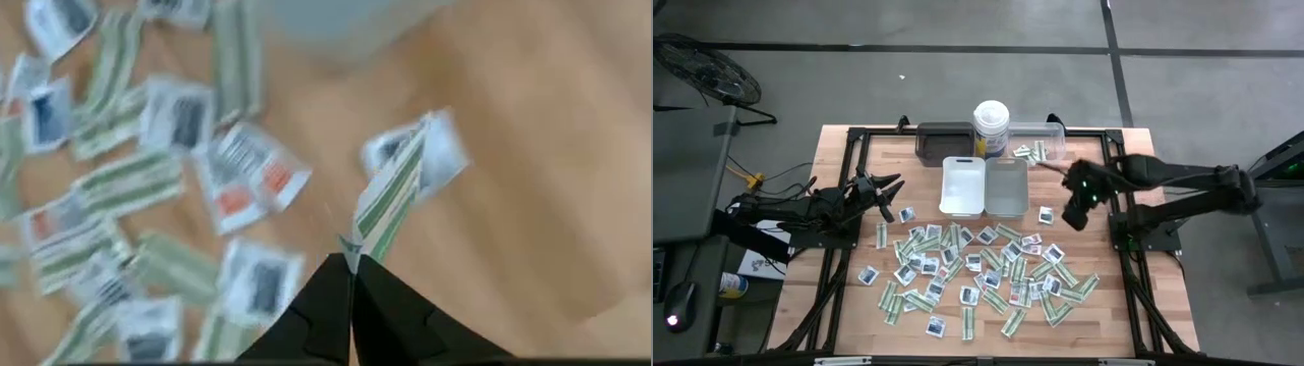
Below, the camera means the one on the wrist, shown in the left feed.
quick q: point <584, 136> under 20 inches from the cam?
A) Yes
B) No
A
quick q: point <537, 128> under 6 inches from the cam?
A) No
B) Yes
A
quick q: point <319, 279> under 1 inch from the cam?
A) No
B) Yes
A
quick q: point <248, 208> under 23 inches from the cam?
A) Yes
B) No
A
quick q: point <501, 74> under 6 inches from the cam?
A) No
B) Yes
A
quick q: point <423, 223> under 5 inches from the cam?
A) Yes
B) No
B
